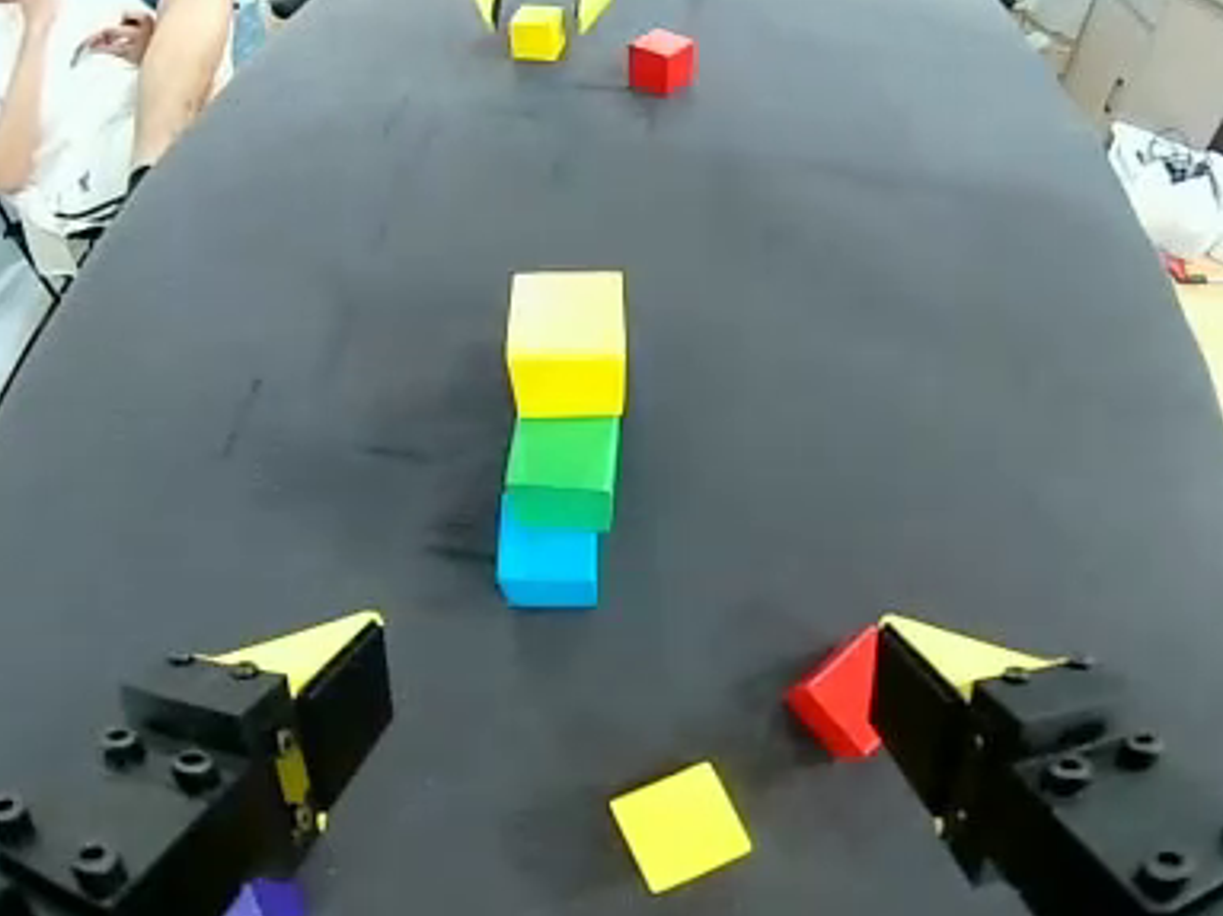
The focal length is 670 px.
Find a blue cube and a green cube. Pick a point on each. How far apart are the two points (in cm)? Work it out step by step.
Blue cube: pixel (544, 560), depth ≈ 20.0 cm
Green cube: pixel (566, 461), depth ≈ 18.9 cm
Offset in the image plane ≈ 3.3 cm
Depth offset = 20.0 - 18.9 = 1.1 cm
Distance = √(offset in the image plane² + depth offset²) = √(3.3² + 1.1²) = 3.5 cm
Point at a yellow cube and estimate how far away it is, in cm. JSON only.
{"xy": [678, 821], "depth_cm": 15.8}
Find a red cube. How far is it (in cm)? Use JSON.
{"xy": [665, 55], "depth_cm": 37.4}
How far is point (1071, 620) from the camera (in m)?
0.21
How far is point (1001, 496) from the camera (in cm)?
24.6
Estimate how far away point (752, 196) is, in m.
0.34
